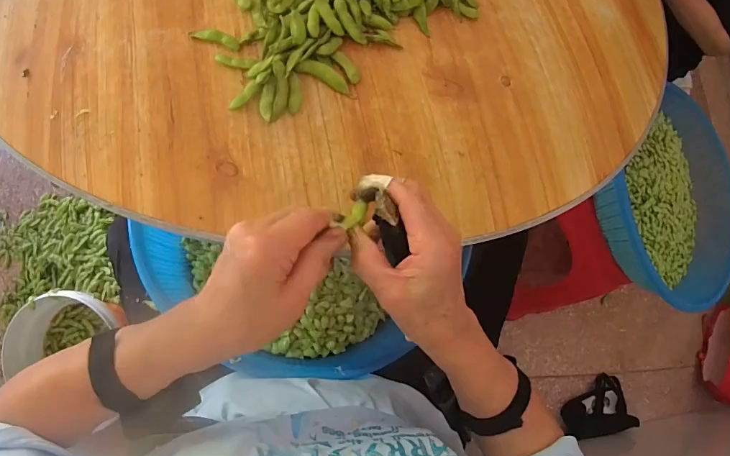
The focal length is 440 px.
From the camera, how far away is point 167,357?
25.9cm

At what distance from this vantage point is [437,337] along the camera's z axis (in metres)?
0.307

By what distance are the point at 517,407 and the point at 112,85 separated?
46.6 cm

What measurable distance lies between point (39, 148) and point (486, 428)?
1.587ft

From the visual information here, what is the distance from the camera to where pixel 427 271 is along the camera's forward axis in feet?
0.959

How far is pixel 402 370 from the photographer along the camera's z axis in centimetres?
50.0

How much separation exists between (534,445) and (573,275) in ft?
1.939

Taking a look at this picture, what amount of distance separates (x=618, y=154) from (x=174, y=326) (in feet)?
1.616

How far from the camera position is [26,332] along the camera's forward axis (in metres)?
0.674

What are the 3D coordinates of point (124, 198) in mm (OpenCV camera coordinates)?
(-205, -28, 341)

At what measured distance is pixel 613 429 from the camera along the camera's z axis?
3.716 ft

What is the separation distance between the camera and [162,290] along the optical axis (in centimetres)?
45.1

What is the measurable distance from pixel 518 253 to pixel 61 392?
55.1 cm

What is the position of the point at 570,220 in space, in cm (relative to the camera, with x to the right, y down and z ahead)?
(40.8, -2.0, 80.2)

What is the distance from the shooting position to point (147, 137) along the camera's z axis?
354 millimetres

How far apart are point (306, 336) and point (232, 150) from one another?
10.00 inches

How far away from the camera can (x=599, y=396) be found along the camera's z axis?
1152mm

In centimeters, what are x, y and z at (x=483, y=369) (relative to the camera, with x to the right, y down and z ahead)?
(9.4, 10.5, 31.9)
